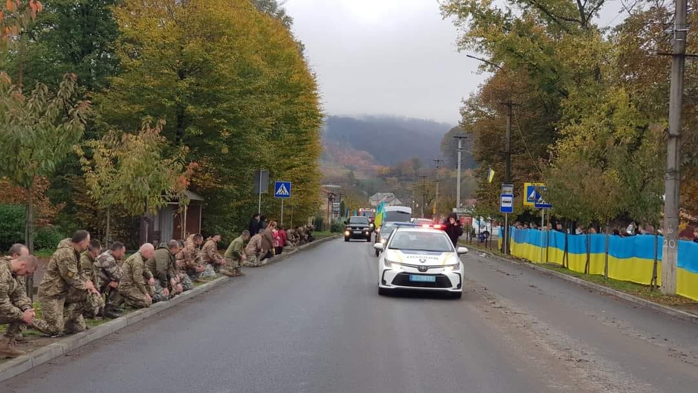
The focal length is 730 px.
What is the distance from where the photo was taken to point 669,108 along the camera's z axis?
16.9 metres

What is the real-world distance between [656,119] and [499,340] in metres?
11.2

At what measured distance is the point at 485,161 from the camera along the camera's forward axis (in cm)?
4997

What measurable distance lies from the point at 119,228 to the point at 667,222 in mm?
21625

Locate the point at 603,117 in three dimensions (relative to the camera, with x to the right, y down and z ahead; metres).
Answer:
(10.14, -3.12, 28.89)

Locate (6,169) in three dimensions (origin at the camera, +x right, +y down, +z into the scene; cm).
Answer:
(-511, -41, 1081)

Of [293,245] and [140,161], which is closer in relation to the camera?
[140,161]

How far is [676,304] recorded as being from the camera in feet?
51.0

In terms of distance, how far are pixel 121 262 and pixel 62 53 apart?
834 inches

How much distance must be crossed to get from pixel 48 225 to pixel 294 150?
18120 mm

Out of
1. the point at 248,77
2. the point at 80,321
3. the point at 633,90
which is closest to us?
the point at 80,321

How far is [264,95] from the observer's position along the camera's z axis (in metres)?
32.2

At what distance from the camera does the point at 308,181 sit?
47.6 meters

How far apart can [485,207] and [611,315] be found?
29.2m

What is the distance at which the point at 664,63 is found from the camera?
18.3 metres

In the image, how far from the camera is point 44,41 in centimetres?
3288

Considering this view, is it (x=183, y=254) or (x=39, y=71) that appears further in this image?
(x=39, y=71)

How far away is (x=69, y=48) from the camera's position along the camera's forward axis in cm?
3284

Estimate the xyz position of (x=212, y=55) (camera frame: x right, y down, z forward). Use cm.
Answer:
(-536, -551, 2845)

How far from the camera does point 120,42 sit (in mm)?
31328

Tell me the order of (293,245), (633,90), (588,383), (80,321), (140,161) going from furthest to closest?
(293,245) > (633,90) > (140,161) > (80,321) > (588,383)

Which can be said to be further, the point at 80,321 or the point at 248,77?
the point at 248,77

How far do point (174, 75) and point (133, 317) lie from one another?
18.2 m
